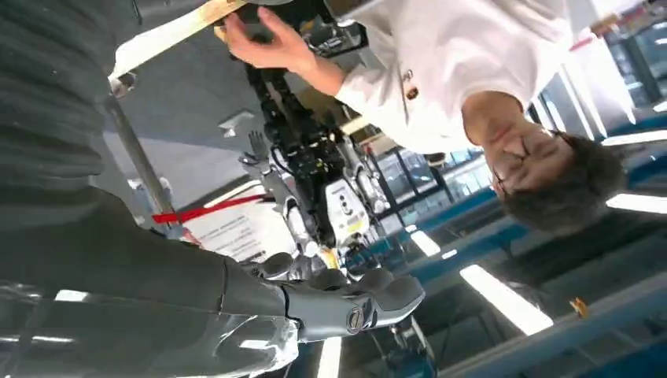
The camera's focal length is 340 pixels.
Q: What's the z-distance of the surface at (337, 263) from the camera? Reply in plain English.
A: Somewhere near 2.2 m.
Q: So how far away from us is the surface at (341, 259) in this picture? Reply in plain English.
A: Maybe 2.2 m.
